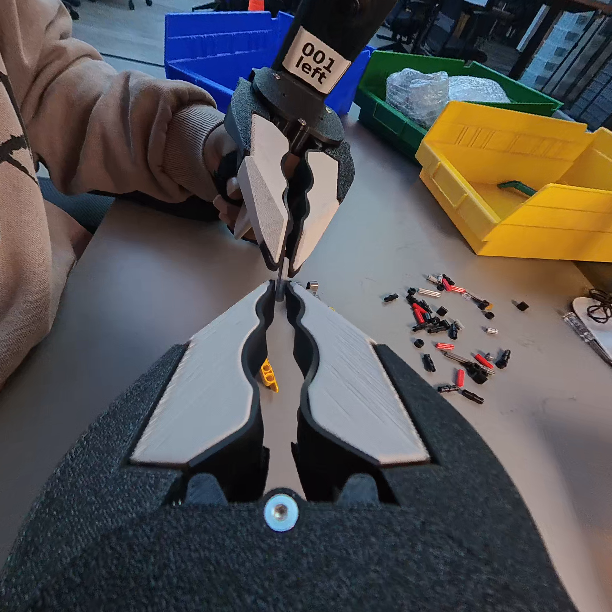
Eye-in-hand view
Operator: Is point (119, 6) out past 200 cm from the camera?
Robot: Yes.
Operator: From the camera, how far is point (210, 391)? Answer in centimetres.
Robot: 7.7 cm.
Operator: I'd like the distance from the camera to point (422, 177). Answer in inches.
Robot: 19.5 in.
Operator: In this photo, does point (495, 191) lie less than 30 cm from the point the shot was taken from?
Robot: No.
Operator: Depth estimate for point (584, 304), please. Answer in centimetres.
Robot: 37.5 cm.
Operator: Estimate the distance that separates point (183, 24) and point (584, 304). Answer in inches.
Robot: 25.5 in.
